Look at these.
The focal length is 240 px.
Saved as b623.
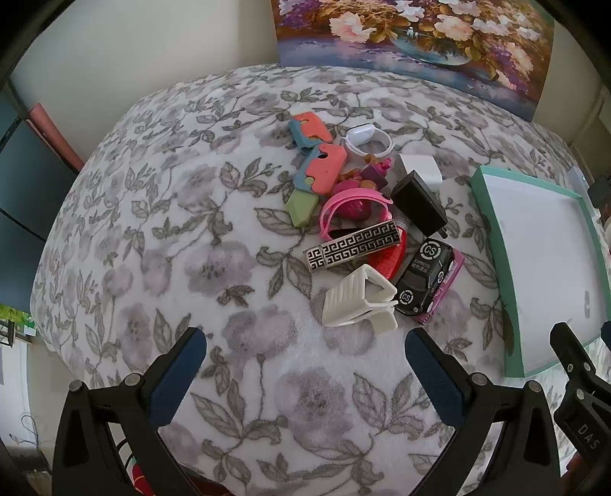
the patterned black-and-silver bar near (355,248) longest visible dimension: 0.079 meters
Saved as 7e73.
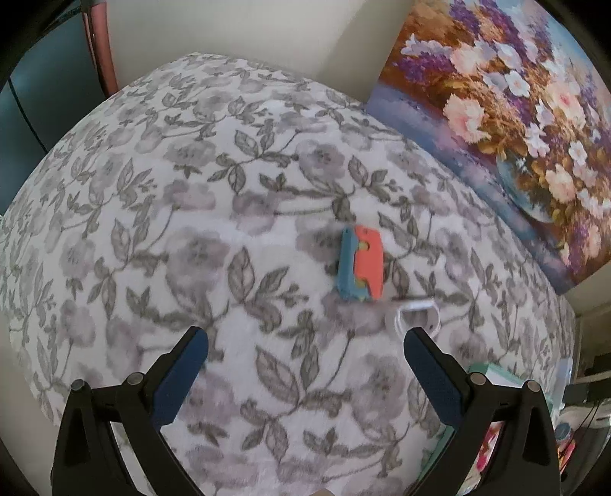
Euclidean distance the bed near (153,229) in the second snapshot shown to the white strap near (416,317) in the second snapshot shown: 0.287 meters
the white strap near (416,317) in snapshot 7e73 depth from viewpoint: 0.218 meters
